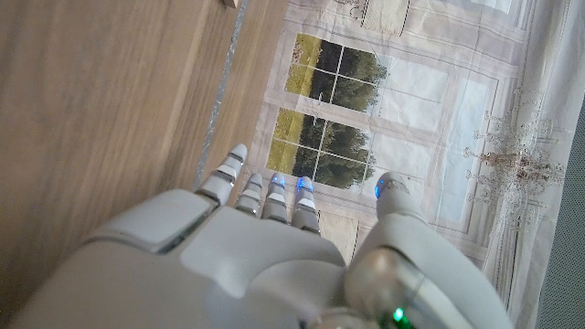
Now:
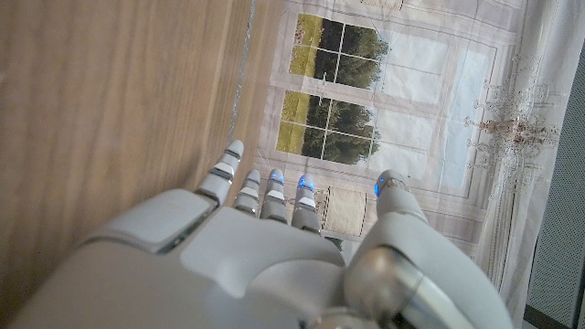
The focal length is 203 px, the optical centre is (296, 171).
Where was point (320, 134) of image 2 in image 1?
[312, 155]
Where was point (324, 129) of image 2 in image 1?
[318, 150]
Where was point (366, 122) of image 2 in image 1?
[362, 146]
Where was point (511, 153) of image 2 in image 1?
[514, 188]
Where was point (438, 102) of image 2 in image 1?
[437, 130]
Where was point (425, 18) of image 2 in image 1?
[425, 46]
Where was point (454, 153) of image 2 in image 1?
[453, 184]
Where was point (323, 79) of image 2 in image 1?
[318, 99]
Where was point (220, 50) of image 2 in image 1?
[188, 64]
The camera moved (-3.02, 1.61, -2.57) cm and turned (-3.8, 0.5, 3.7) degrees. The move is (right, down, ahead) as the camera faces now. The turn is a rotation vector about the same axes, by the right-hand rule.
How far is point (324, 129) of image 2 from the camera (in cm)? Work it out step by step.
In image 1: (318, 150)
Lens distortion: small
Without the rotation = (318, 150) rotated by (3.8, -0.5, -3.7) degrees = (315, 135)
Disparity in x = 315 - 324 = -9 px, too small to triangulate
Estimated depth ~ 55.0 cm
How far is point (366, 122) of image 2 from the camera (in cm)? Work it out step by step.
In image 1: (362, 146)
Lens distortion: small
Without the rotation = (362, 146) rotated by (3.8, -0.5, -3.7) degrees = (359, 128)
Disparity in x = 359 - 366 = -7 px, too small to triangulate
Estimated depth ~ 55.3 cm
